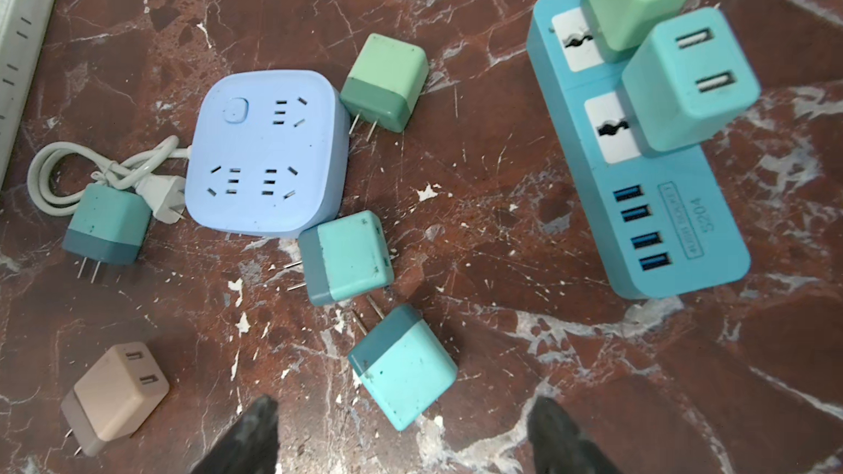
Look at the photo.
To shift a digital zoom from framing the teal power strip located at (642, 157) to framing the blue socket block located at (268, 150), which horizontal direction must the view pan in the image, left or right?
Left
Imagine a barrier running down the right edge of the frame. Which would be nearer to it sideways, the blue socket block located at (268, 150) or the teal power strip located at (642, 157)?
The teal power strip
